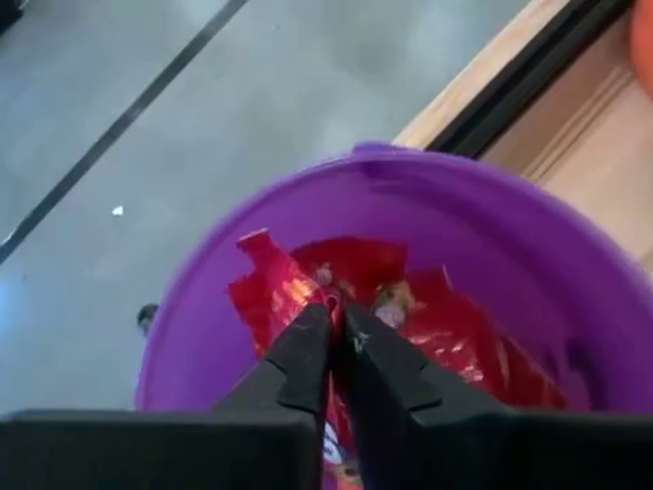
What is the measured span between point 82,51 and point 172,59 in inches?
19.53

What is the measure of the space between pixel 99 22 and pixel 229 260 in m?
2.116

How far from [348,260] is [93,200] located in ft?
5.274

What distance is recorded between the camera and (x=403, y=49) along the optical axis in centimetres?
132.6

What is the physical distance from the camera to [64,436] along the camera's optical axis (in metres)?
0.032

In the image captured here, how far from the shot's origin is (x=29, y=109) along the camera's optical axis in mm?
1766

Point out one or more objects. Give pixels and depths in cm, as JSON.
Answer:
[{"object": "purple bucket", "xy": [621, 342], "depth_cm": 11.8}]

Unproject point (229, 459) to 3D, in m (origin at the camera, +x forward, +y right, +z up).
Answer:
(0.034, -0.008, -0.017)

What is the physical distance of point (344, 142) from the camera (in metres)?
1.291

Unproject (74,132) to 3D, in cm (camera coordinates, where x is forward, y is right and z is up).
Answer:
(164.2, -97.9, 43.6)

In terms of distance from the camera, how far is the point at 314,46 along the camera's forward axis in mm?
1425

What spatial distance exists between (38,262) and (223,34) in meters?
1.053

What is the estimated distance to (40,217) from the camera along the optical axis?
1.569 m

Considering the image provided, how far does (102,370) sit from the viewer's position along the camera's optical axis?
4.276 feet

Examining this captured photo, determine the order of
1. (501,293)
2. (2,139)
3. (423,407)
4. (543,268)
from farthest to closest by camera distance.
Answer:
(2,139), (501,293), (543,268), (423,407)

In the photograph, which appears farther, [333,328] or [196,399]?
[196,399]

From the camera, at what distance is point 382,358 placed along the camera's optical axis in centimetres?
7.5

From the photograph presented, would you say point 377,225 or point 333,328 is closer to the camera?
point 333,328
